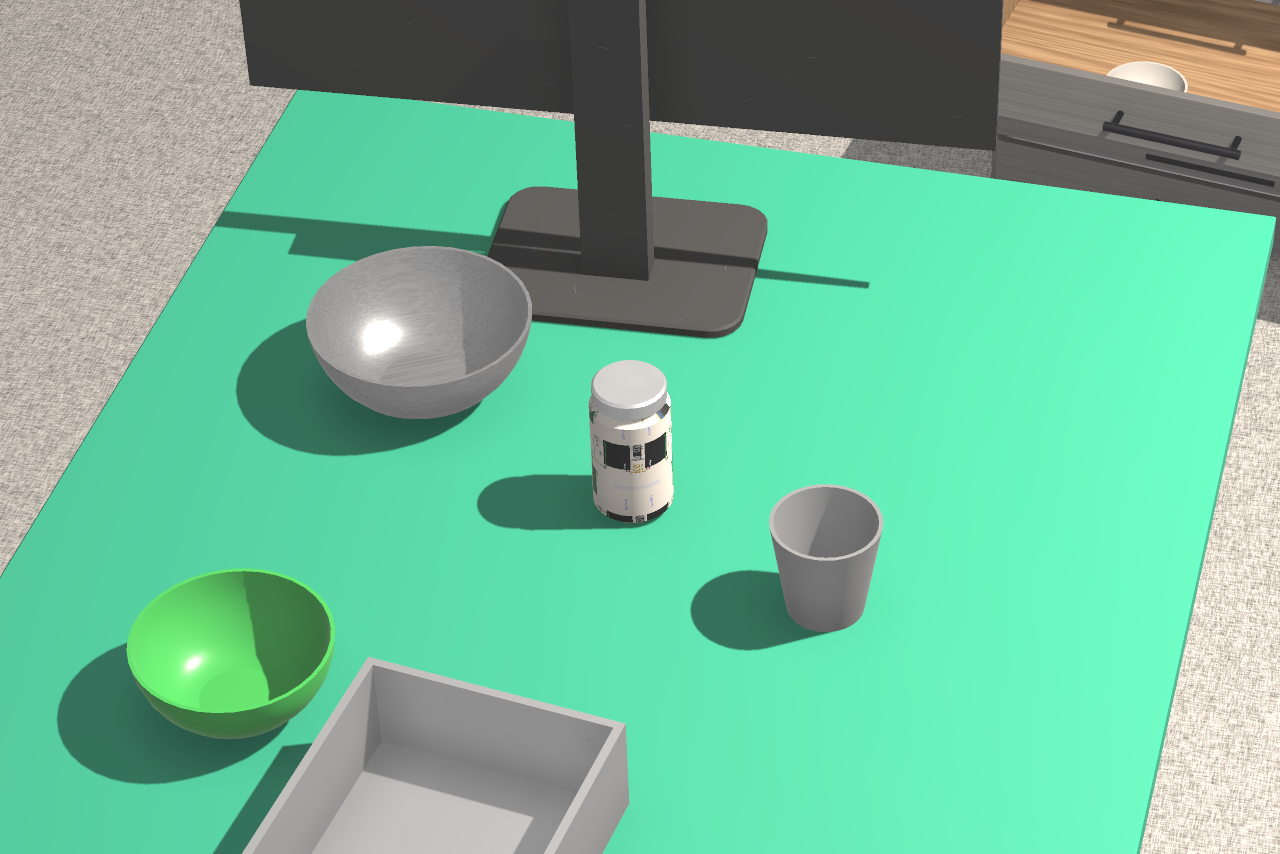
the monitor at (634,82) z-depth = 261 cm
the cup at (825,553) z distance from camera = 246 cm
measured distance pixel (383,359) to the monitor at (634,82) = 30 cm
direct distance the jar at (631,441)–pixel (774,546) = 14 cm
